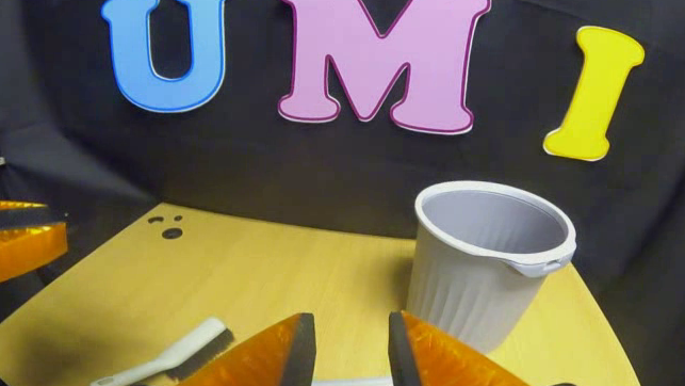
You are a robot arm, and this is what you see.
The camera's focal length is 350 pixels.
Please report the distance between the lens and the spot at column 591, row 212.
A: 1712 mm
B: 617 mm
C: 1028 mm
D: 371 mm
B

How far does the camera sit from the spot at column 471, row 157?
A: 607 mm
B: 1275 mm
A

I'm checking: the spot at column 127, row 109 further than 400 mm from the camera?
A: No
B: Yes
B

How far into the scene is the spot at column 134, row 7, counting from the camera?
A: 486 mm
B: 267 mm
A

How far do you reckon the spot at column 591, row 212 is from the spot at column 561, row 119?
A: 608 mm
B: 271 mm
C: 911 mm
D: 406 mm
B

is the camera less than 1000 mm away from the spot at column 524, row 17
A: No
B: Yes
B

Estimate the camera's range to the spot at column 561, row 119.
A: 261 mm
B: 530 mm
B

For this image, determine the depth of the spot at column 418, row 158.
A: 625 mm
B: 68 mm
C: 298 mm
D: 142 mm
A

